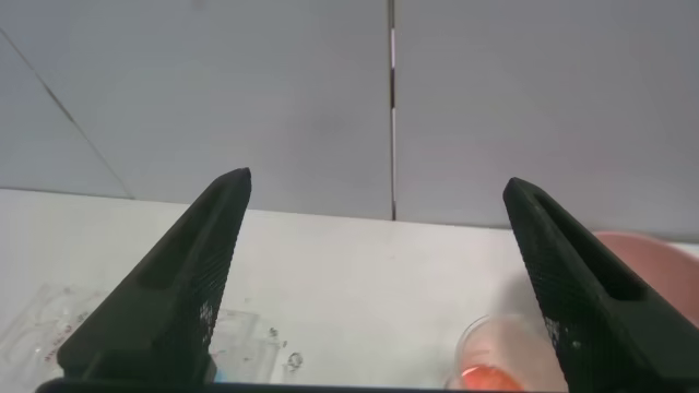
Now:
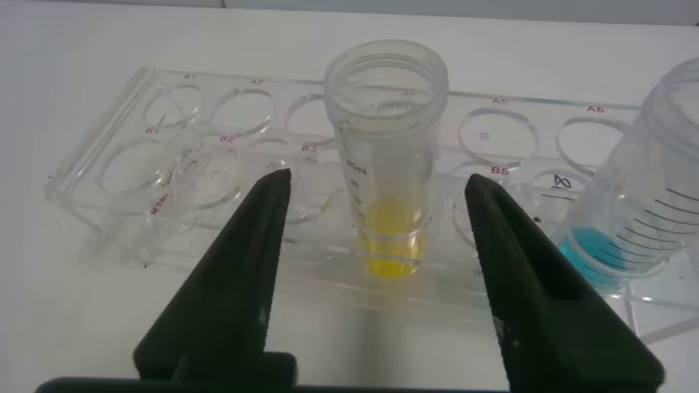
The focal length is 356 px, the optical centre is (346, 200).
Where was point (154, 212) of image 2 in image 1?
[49, 357]
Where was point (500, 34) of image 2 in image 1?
[284, 224]
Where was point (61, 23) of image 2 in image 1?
[26, 212]
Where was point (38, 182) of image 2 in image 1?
out of view
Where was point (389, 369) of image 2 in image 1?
out of view
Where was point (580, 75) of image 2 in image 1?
[316, 256]
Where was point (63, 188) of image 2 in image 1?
out of view
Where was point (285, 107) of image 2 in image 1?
hidden
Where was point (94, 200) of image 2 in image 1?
[16, 350]
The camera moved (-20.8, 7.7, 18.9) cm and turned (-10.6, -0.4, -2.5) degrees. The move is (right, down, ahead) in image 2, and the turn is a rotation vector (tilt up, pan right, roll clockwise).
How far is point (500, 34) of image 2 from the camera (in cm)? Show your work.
In image 1: (284, 224)
Lens distortion: small
Corrected for the turn = (284, 224) rotated by (10.6, 0.4, 2.5) degrees = (287, 155)
Disparity in x = 287 − 500 = -213 px
Pixels from centre = 287 − 346 = -59 px
Depth = (focal length × move right − pixels from centre × move ahead) / disparity = (356 × (-20.8) − (-59) × 18.9) / (-213) = (-7404.8 − (-1115.1)) / (-213) = -6289.7 / (-213) = 29.5 cm
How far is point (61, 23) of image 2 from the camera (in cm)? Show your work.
In image 1: (26, 212)
Lens distortion: small
Corrected for the turn = (26, 212) rotated by (10.6, 0.4, 2.5) degrees = (27, 132)
Disparity in y = 132 − 23 = 109 px
Pixels from centre = 132 − 200 = -68 px
Depth = (focal length × move down − pixels from centre × move ahead) / disparity = (356 × 7.7 − (-68) × 18.9) / 109 = (2741.2 − (-1285.2)) / 109 = 4026.4 / 109 = 36.9 cm
